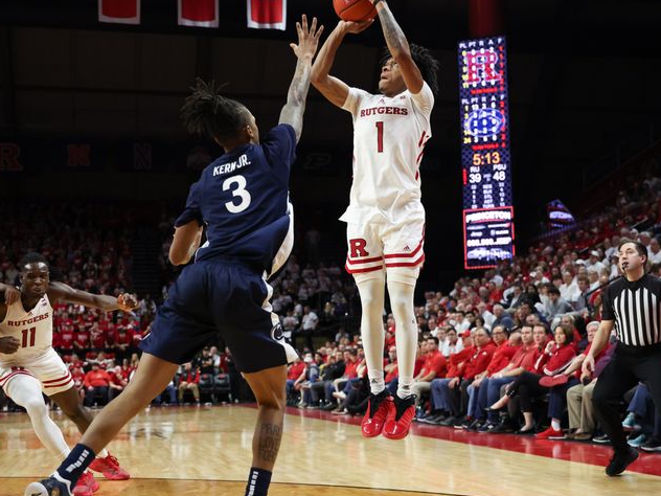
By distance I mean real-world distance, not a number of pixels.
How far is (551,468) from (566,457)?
85 cm

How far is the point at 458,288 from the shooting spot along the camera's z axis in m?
18.0

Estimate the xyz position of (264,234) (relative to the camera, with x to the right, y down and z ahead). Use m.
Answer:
(-0.30, -0.06, 3.88)

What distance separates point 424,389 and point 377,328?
8.04 meters

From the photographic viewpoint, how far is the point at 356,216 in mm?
5107

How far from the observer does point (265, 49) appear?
25.7 m

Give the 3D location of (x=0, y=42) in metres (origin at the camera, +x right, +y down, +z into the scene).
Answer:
(-9.42, -5.87, 24.55)

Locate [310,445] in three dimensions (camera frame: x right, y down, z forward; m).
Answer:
(-0.22, 2.12, 9.06)

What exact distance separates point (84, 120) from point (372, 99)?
2385cm

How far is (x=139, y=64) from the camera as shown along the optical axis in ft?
84.7

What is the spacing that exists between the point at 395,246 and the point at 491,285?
11.8m

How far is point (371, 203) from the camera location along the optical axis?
5.05 meters

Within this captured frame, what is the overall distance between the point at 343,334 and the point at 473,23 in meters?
7.63

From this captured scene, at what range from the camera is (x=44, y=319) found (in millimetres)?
6404

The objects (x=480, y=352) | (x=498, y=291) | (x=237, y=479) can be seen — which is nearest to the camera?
(x=237, y=479)

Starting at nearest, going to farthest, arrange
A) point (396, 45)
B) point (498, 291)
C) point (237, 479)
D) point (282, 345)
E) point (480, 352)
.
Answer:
point (282, 345) → point (396, 45) → point (237, 479) → point (480, 352) → point (498, 291)

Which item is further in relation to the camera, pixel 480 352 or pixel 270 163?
pixel 480 352

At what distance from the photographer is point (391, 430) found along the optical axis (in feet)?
16.3

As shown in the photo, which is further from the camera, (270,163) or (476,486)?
(476,486)

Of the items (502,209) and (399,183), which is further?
(502,209)

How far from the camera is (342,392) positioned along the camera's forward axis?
1590cm

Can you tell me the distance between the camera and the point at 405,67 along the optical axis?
487cm

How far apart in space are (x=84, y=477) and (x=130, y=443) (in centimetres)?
435
